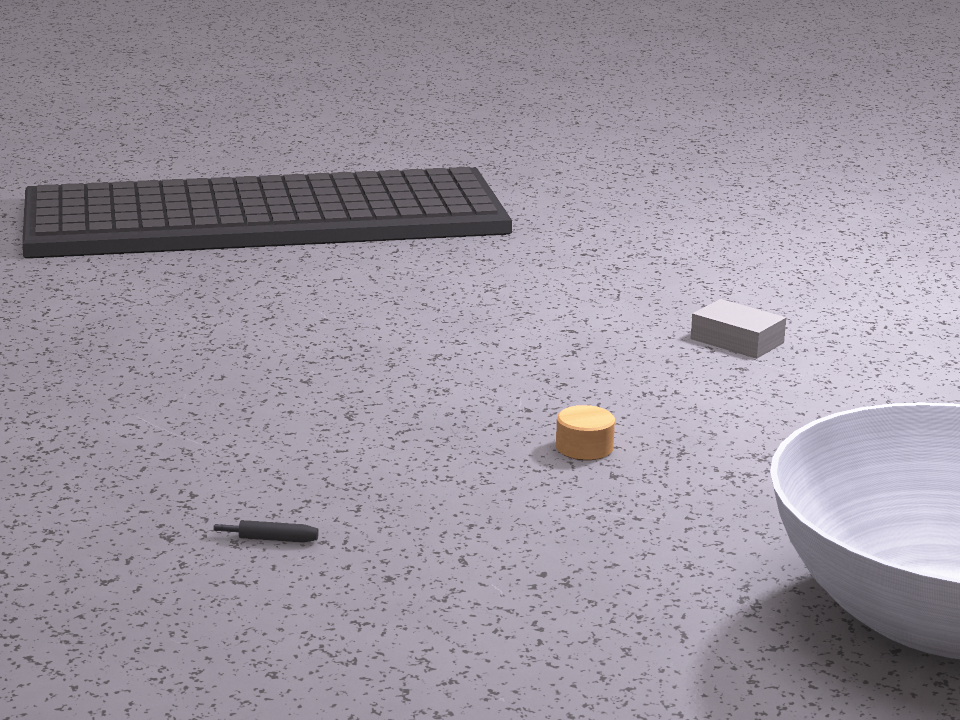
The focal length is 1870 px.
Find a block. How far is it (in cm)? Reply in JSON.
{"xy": [738, 328], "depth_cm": 120.2}
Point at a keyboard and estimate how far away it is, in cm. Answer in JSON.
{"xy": [259, 211], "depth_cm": 139.7}
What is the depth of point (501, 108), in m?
1.734
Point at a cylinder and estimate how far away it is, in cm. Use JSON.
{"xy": [585, 432], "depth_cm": 105.1}
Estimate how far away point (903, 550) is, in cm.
95.5
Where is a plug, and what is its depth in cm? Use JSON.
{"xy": [271, 531], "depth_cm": 96.1}
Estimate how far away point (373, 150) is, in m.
1.604
